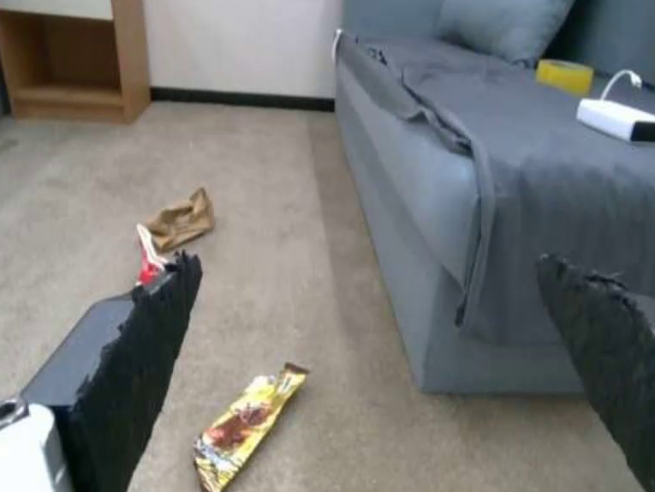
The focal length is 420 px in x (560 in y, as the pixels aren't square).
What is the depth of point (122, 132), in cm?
150.5
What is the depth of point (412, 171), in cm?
64.6
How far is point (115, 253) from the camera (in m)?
0.914
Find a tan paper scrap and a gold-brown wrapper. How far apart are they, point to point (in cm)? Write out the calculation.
Tan paper scrap: at (179, 222), depth ≈ 95.5 cm
Gold-brown wrapper: at (245, 428), depth ≈ 58.8 cm
Difference in the image plane ≈ 34.2 cm
Depth difference = 95.5 - 58.8 = 36.7 cm
Distance = sqrt(difference in the image plane^2 + depth difference^2) = sqrt(34.2^2 + 36.7^2) = 50.2 cm
